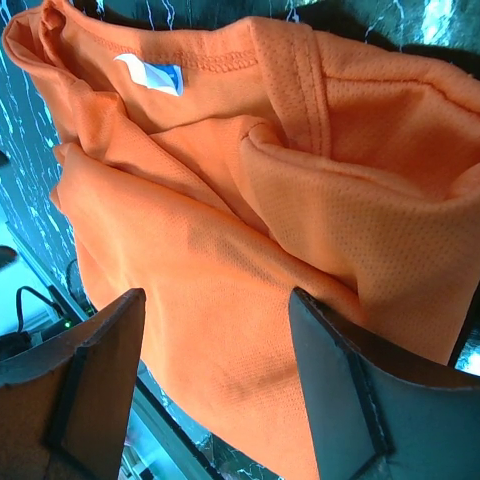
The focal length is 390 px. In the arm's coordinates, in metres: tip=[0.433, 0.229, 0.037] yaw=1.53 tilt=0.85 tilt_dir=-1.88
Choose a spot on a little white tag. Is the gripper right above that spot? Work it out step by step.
Little white tag: at (148, 72)
Spot straight below the gripper: (239, 280)
Gap right in the image ≈ -0.056 m
Gap up in the image ≈ 0.067 m
Image right, in the arm's axes = (cos(yaw), sin(yaw)) = (cos(1.53), sin(1.53)) = (0.041, 0.999)
Image up, in the arm's axes = (-sin(yaw), cos(yaw)) = (-0.999, 0.041)
Move = gap right × image right + gap up × image up = -0.056 × (0.041, 0.999) + 0.067 × (-0.999, 0.041) = (-0.069, -0.053) m
Target = tip + move = (0.433, 0.229) + (-0.069, -0.053) = (0.364, 0.176) m
Length of the move = √((-0.069)² + (-0.053)²) = 0.087 m
Lined up (within 0.02 m)? 0.087 ≥ 0.02, so no
